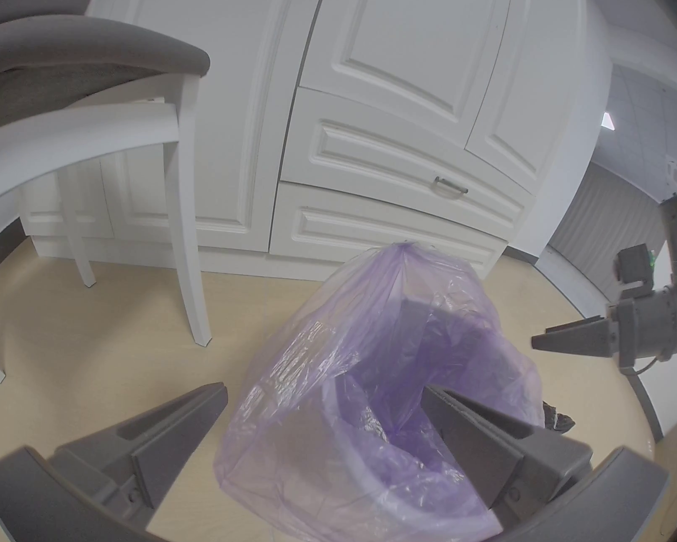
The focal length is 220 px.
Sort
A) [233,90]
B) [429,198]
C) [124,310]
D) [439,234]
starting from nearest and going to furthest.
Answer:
[233,90] < [124,310] < [429,198] < [439,234]

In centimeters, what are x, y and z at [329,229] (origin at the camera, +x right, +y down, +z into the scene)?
(-2.2, -9.9, 51.3)

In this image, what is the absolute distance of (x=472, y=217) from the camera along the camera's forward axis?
1.871 ft

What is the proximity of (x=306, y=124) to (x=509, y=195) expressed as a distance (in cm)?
60.9

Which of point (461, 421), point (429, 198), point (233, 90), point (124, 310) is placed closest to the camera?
point (461, 421)

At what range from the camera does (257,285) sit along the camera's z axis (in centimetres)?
53.4

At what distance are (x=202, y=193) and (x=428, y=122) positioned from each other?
49.9 centimetres

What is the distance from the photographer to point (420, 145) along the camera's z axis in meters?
0.423

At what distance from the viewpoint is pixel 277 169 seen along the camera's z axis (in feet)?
1.310

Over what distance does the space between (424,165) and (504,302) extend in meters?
0.813

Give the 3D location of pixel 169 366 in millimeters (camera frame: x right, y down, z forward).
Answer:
(-298, 168, 295)

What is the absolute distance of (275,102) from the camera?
0.322 meters

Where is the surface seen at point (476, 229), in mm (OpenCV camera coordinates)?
(423, -130, 603)

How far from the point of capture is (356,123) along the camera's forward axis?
0.375 m

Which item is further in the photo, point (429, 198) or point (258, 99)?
point (429, 198)

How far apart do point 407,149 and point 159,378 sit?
2.138 ft

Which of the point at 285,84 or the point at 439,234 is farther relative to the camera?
the point at 439,234

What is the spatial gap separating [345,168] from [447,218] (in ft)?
1.032

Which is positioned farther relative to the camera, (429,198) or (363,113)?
(429,198)

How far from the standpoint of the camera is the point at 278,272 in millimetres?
568

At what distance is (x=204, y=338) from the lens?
34.1cm

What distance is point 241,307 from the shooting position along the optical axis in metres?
0.460

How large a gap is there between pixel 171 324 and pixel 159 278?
16.3 centimetres
